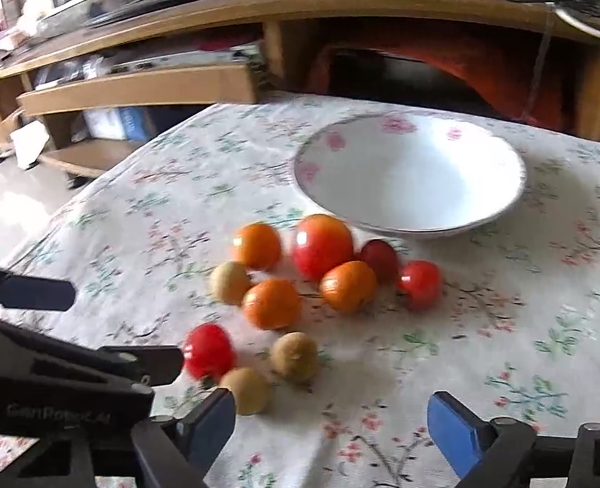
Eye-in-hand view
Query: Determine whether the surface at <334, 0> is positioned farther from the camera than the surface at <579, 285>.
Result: yep
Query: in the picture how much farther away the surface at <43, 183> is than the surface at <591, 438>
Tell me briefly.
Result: 116.8 centimeters.
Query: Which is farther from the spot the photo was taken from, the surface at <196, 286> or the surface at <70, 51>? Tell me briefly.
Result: The surface at <70, 51>.
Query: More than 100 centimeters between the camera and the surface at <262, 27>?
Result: nope
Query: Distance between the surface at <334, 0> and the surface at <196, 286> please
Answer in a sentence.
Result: That's roughly 35.5 centimeters.
